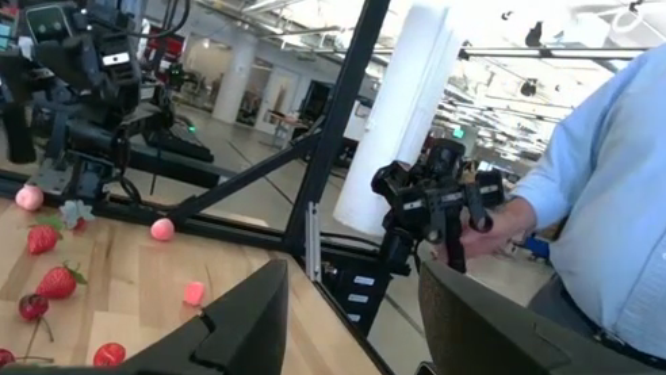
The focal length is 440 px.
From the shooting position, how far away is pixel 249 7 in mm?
4513

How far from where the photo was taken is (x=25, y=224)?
554 millimetres

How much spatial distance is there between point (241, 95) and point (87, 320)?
4364 mm

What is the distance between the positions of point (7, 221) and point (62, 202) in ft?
0.323

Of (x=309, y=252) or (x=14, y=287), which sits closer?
(x=14, y=287)

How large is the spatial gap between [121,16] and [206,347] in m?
0.548

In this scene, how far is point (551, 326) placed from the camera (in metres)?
0.072

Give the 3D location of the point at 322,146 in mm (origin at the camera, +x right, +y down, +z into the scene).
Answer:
(-19, -71, 776)

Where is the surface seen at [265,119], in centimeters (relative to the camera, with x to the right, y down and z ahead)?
(-71.2, -71.0, 462.4)

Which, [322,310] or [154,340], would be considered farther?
[322,310]

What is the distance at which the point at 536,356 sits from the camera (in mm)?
62

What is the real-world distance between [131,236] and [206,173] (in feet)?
1.168

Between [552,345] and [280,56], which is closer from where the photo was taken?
[552,345]

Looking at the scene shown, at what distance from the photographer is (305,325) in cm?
58.3

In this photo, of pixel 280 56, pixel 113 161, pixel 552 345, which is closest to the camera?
pixel 552 345

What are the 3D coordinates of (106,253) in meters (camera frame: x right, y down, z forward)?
(-0.299, 0.087, 0.560)

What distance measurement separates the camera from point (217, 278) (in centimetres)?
60.8

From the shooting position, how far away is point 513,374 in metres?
0.065

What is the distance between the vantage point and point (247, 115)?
461.5 cm

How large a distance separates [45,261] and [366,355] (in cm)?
40.9

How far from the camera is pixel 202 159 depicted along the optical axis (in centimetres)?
102.7

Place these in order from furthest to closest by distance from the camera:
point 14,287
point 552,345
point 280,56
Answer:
point 280,56 → point 14,287 → point 552,345

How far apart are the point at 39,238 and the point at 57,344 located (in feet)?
0.620
